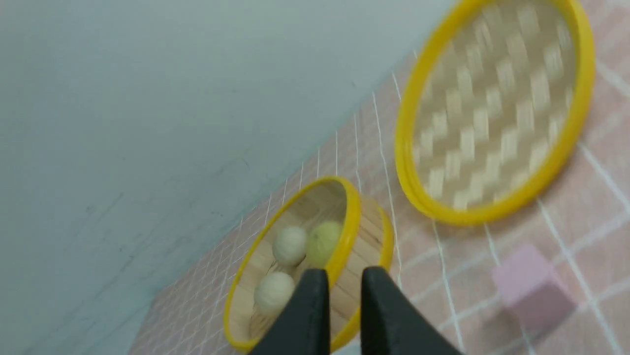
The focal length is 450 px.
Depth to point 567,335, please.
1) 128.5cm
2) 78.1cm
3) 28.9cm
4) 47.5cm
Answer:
3
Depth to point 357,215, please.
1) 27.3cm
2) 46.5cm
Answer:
2
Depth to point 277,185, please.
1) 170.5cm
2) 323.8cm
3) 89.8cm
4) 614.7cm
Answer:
3
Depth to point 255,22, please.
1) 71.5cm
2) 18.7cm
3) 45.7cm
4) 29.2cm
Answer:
1
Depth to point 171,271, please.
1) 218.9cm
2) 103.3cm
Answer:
2
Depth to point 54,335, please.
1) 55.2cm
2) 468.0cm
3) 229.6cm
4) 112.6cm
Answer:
4
